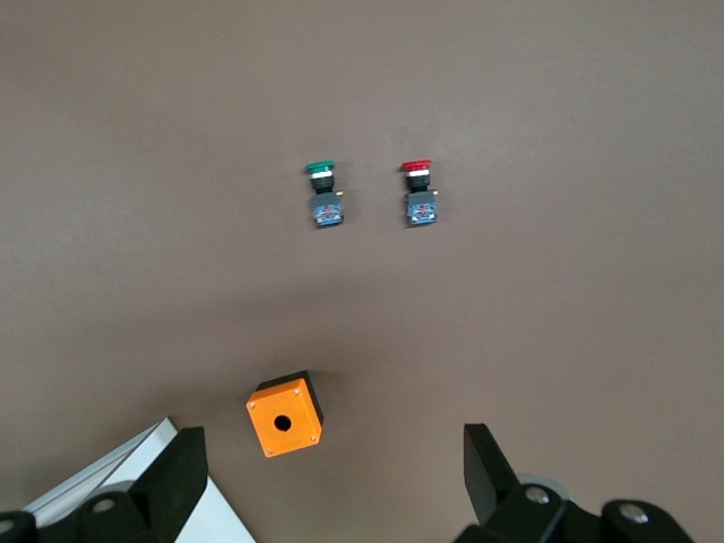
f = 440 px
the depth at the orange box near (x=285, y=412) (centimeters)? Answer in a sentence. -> The orange box near (x=285, y=412) has a depth from the camera of 54.5 centimeters.
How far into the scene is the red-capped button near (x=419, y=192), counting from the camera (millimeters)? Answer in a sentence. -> The camera is separated from the red-capped button near (x=419, y=192) by 537 millimeters.
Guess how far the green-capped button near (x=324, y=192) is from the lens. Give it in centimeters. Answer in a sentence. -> The depth of the green-capped button near (x=324, y=192) is 54.8 centimeters.
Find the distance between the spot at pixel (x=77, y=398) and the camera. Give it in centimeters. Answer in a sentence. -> The spot at pixel (x=77, y=398) appears at a camera distance of 61.6 centimeters.
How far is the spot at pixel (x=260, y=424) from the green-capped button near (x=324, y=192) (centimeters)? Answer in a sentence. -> The segment joining the spot at pixel (x=260, y=424) and the green-capped button near (x=324, y=192) has a length of 30.1 centimeters.
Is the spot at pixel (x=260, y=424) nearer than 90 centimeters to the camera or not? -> Yes
